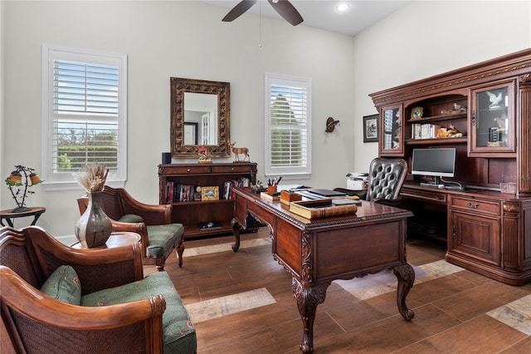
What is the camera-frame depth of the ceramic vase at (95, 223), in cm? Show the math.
Edge pixels: (93, 191), (93, 248)
Actual span parallel to the image plane ≈ 34.5 cm
Apparent span = 248 − 191 = 57 px
Focal length ≈ 270 px
Distance from the camera = focal length × actual span ÷ apparent span = 270 × 34.5 ÷ 57 = 163.4 cm
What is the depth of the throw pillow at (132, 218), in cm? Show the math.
Edge pixels: (117, 220), (143, 220)
Actual span parallel to the image plane ≈ 26.2 cm
Apparent span = 143 − 117 = 26 px
Distance from the camera = focal length × actual span ÷ apparent span = 270 × 26.2 ÷ 26 = 272.1 cm
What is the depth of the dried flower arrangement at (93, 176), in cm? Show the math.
Edge pixels: (73, 174), (108, 174)
Actual span parallel to the image plane ≈ 21.9 cm
Apparent span = 108 − 73 = 35 px
Distance from the camera = focal length × actual span ÷ apparent span = 270 × 21.9 ÷ 35 = 168.9 cm
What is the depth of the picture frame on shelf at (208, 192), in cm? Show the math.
Edge pixels: (200, 193), (219, 193)
Actual span parallel to the image plane ≈ 27.4 cm
Apparent span = 219 − 200 = 19 px
Distance from the camera = focal length × actual span ÷ apparent span = 270 × 27.4 ÷ 19 = 389.4 cm
